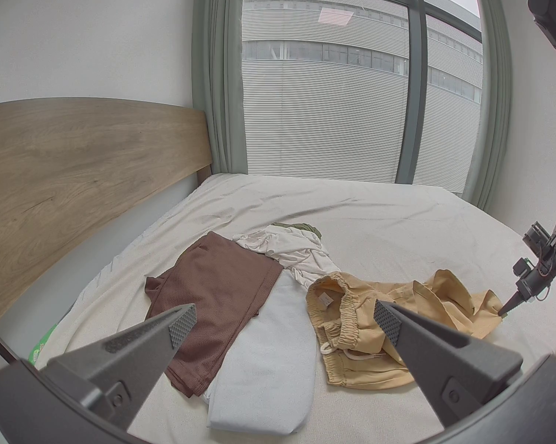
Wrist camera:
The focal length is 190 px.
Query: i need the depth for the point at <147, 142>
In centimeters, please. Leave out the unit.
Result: 65.0
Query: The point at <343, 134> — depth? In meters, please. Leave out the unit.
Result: 1.374
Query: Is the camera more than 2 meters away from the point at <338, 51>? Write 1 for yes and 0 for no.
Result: 0
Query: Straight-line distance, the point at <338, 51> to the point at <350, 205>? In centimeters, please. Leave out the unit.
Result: 123.2
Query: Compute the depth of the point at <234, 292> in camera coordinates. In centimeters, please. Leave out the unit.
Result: 37.6
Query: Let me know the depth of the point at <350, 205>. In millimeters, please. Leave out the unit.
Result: 907
